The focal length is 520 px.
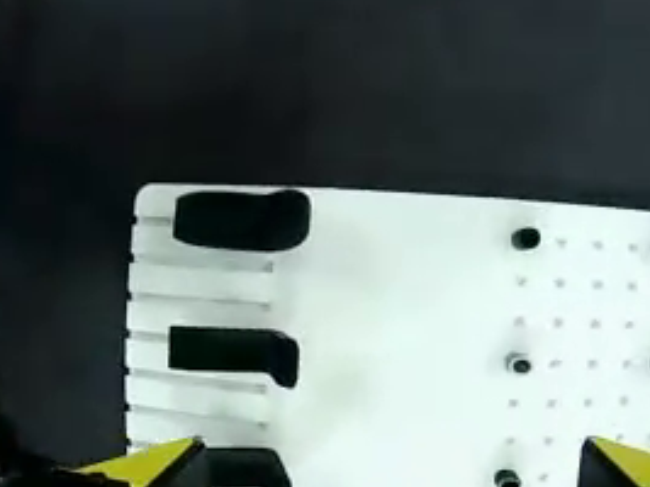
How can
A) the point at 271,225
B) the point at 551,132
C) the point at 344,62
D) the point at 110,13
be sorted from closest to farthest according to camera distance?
the point at 271,225, the point at 551,132, the point at 344,62, the point at 110,13

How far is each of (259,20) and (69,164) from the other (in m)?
0.139

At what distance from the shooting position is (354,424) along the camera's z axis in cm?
23.6

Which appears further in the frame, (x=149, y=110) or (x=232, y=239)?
(x=149, y=110)

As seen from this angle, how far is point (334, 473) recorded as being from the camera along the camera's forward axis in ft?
0.774

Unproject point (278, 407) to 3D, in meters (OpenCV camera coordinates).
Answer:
(-0.024, 0.079, 0.242)

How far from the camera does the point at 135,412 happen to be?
0.830 ft

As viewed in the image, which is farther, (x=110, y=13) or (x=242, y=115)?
(x=110, y=13)

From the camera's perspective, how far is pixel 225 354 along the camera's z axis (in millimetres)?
224

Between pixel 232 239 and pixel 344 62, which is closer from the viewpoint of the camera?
pixel 232 239

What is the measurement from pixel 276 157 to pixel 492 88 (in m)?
0.117

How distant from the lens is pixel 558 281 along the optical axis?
0.752 ft

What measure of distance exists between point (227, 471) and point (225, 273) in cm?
9.5

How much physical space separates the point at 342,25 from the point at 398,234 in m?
0.121

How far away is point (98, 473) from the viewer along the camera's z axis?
0.086 meters

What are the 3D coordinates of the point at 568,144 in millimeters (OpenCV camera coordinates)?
(123, -52, 240)

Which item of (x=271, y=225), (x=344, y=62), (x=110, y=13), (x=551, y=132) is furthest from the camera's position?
(x=110, y=13)

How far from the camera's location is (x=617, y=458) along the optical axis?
0.267 ft

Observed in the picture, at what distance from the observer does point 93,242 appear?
0.897ft

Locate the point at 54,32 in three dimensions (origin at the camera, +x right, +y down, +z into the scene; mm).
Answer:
(-189, -142, 296)

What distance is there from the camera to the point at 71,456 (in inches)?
10.45

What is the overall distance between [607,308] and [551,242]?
0.044 m

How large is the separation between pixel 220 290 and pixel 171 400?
63 millimetres
